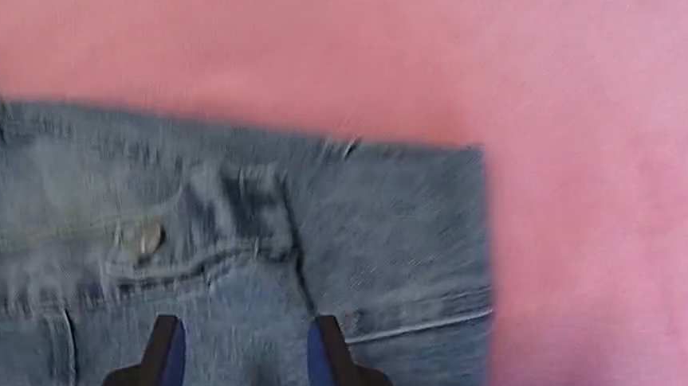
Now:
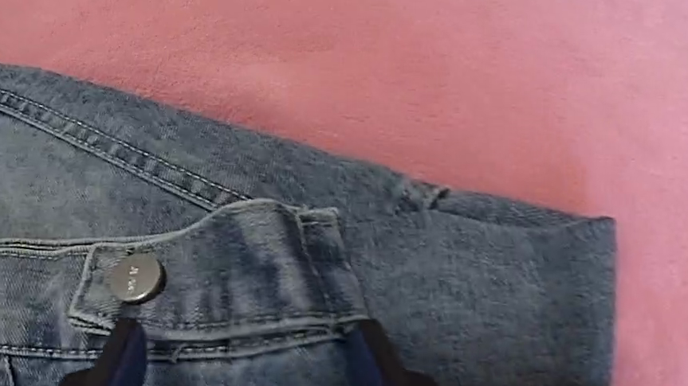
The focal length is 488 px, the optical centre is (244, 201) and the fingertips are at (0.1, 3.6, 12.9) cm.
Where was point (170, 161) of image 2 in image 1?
[166, 150]
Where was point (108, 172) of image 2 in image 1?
[124, 166]
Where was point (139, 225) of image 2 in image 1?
[150, 199]
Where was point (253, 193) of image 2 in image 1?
[223, 162]
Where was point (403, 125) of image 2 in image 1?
[328, 99]
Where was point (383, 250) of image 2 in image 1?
[313, 189]
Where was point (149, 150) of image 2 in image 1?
[151, 144]
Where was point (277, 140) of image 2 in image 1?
[238, 125]
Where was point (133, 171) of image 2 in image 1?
[142, 162]
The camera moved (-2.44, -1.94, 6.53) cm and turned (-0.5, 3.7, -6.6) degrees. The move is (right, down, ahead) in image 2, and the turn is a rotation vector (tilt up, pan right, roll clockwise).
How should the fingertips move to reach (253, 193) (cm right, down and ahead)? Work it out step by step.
In image 1: (223, 162)
Lens distortion: small
Corrected for the turn = (223, 162) rotated by (0.5, -3.7, 6.6) degrees = (196, 154)
Shift in x = 196 - 253 = -57 px
Pixels from centre = 196 - 244 = -48 px
Depth = (focal length * move right - pixels from centre * move ahead) / shift = (488 * (-2.44) - (-48) * 6.53) / (-57) = (-1190.72 - (-313.44)) / (-57) = -877.28 / (-57) = 15.4 cm
Right of the camera = (x - centre x) * depth / focal length = (253 - 244) * 15.4 / 488 = 0.3 cm
Down from the camera = (y - centre y) * depth / focal length = (193 - 201) * 15.4 / 488 = -0.3 cm
From the fingertips = (right, down, depth) - fingertips = (0.3, -0.3, 15.4) - (0.1, 3.6, 12.9) = (0.2, -3.9, 2.5) cm
Would closing now pinch that exact spot? no
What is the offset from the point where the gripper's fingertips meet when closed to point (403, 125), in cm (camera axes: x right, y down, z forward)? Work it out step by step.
In image 1: (328, 99)
Lens distortion: small
Corrected for the turn = (328, 99) rotated by (0.5, -3.7, 6.6) degrees = (307, 104)
Shift in x = 307 - 403 = -96 px
Pixels from centre = 307 - 244 = 63 px
Depth = (focal length * move right - pixels from centre * move ahead) / shift = (488 * (-2.44) - 63 * 6.53) / (-96) = (-1190.72 - 411.39) / (-96) = -1602.11 / (-96) = 16.7 cm
Right of the camera: about 5.7 cm
Down from the camera: about -2.8 cm
From the fingertips = (right, down, depth) - fingertips = (5.7, -2.8, 16.7) - (0.1, 3.6, 12.9) = (5.6, -6.4, 3.8) cm
Would closing now pinch that exact spot? no
